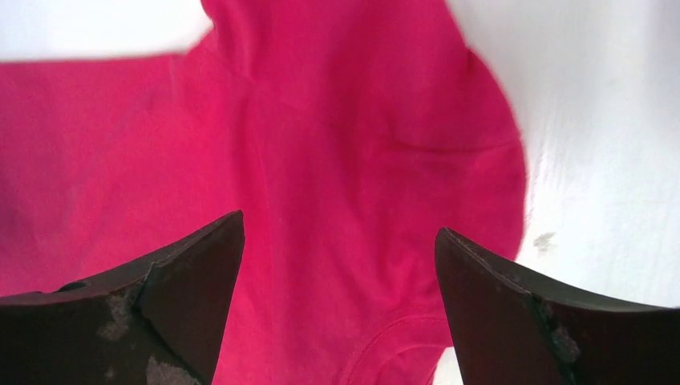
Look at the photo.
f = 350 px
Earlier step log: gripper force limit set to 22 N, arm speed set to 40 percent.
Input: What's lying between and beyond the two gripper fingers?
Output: A bright pinkish-red piece of fabric is lying there.
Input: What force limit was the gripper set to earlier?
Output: The gripper force limit was set to 22 N.
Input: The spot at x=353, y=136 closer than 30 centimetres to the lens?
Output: Yes
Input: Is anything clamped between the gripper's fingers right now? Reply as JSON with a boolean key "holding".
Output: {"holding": false}
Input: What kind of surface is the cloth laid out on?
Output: It's on a plain white surface.
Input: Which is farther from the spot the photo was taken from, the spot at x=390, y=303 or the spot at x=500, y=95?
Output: spot at x=390, y=303
